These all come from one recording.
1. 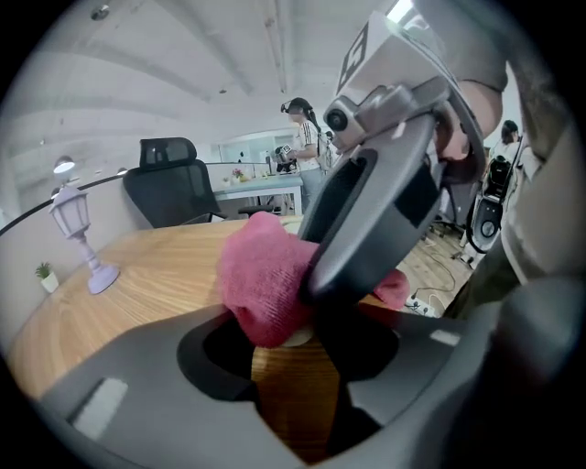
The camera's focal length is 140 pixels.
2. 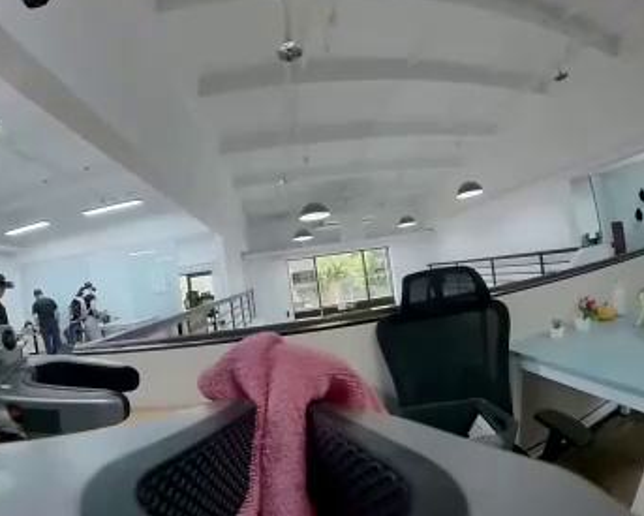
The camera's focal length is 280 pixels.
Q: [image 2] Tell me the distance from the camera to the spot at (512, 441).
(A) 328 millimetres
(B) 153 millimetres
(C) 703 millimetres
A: C
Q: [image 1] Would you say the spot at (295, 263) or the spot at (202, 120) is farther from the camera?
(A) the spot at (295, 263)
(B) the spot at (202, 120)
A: B
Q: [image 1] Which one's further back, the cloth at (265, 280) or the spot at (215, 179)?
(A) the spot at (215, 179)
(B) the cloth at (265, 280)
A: A
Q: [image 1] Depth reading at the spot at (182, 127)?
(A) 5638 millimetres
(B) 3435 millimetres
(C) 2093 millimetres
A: B
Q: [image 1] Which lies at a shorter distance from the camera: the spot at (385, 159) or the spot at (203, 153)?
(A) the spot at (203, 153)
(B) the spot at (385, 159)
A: B
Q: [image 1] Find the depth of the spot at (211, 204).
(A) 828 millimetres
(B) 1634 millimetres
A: A
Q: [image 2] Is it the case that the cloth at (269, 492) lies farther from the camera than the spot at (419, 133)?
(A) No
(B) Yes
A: A
